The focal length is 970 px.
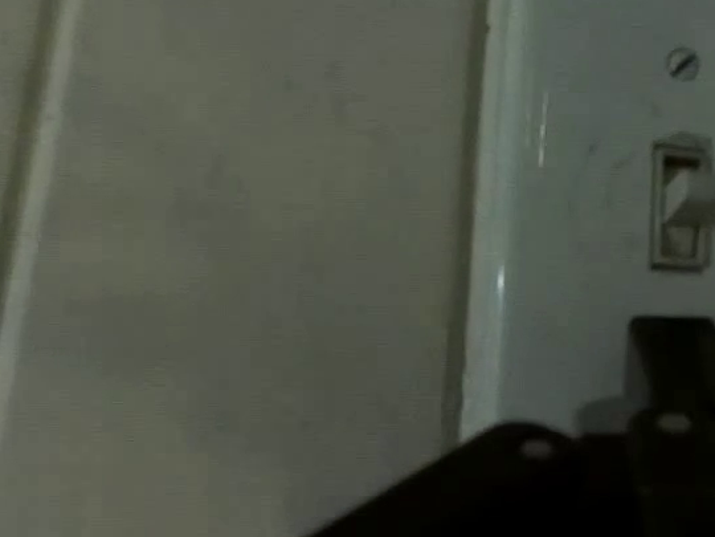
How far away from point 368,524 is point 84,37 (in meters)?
0.126

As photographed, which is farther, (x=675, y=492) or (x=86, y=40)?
(x=86, y=40)

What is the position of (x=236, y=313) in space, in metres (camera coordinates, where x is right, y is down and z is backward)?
(-0.022, 0.008, -0.181)

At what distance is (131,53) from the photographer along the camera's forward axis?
0.194 meters

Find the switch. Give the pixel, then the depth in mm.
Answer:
(589,100), 186 mm

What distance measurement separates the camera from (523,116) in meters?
0.187

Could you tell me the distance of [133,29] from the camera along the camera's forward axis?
0.195m

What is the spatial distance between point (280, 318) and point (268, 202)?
0.022 metres

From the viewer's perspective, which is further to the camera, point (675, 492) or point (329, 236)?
point (329, 236)

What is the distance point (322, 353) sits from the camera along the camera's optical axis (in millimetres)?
179

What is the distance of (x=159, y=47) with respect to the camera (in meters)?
0.194

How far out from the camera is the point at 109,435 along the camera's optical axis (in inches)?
6.96

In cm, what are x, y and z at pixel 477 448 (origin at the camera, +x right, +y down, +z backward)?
(1.5, 2.2, -11.9)

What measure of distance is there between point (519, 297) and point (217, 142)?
0.064m

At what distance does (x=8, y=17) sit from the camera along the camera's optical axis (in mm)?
196

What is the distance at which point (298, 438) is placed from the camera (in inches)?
6.91

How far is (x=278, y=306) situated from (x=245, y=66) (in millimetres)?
48
